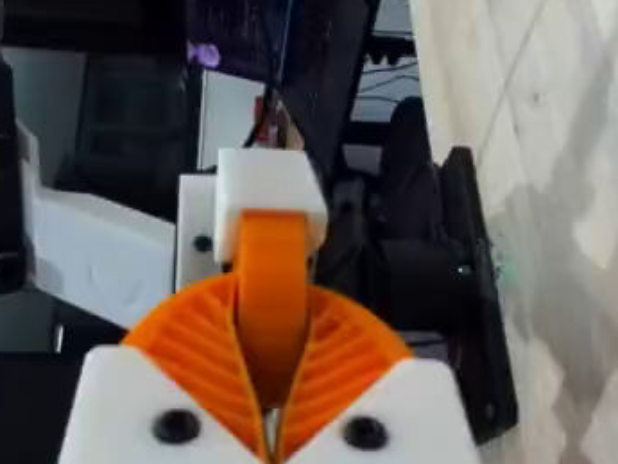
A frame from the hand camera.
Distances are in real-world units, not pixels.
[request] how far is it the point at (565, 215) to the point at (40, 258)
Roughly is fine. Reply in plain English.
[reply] Looks like 27 cm.
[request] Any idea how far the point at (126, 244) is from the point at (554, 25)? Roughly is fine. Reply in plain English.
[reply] That's roughly 26 cm.
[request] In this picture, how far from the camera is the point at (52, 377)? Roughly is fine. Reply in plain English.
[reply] The point at (52, 377) sits about 182 cm away.
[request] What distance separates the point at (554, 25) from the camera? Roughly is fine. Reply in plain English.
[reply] Roughly 37 cm.
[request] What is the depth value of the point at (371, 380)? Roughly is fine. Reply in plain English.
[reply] 16 cm from the camera.
